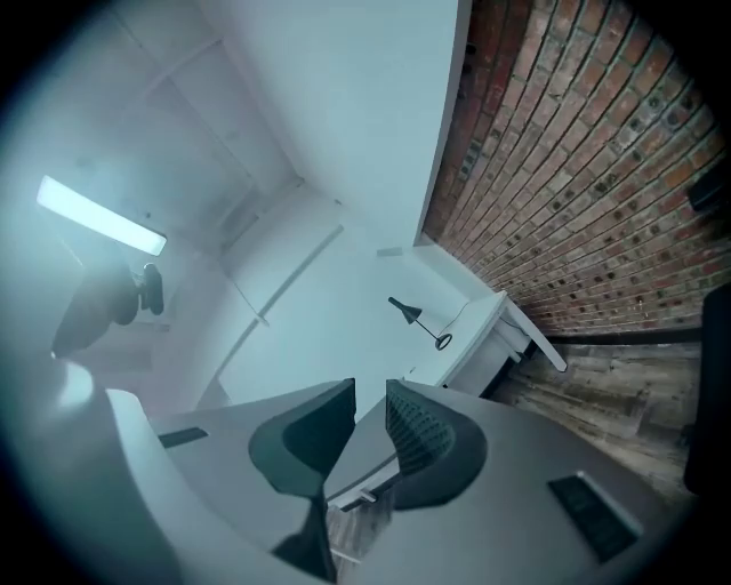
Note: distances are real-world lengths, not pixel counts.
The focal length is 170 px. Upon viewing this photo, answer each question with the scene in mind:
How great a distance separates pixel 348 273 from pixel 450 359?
105.4 centimetres

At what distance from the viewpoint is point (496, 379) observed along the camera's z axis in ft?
3.847

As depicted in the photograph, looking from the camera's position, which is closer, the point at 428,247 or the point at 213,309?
the point at 428,247

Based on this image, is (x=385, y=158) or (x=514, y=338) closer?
(x=385, y=158)

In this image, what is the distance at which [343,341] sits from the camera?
1.387 meters

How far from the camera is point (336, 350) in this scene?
4.517 ft

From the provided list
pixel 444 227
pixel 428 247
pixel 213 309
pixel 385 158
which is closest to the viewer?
pixel 385 158

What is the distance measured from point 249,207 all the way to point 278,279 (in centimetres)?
96.6

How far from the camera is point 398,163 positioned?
0.720 metres

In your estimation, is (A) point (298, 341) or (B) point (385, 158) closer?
(B) point (385, 158)

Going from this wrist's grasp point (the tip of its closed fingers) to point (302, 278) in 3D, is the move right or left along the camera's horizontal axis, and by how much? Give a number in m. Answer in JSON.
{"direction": "left", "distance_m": 0.648}

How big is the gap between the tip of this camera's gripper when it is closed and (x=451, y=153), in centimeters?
90.8

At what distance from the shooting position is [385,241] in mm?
1373

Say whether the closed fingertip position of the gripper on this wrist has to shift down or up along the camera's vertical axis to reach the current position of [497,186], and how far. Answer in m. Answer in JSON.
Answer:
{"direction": "up", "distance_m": 0.516}

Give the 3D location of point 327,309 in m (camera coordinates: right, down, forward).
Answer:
(-0.389, 0.123, 1.455)

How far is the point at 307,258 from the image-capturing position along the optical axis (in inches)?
59.95

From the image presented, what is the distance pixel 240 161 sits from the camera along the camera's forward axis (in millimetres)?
1123

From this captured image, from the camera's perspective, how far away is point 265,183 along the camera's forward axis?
58.98 inches

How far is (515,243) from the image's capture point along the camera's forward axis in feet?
2.343

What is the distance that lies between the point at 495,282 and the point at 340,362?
1338 mm

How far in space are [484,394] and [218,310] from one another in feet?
8.916

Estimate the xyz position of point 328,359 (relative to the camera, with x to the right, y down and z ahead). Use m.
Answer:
(-0.368, 0.540, 1.368)

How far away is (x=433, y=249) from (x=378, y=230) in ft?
1.581

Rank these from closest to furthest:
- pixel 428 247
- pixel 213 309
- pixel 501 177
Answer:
1. pixel 501 177
2. pixel 428 247
3. pixel 213 309

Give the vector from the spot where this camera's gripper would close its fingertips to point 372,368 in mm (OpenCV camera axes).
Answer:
(12, 539, 1214)

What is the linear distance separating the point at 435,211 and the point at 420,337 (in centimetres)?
93.8

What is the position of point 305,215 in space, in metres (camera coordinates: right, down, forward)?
(-0.685, -0.818, 1.609)
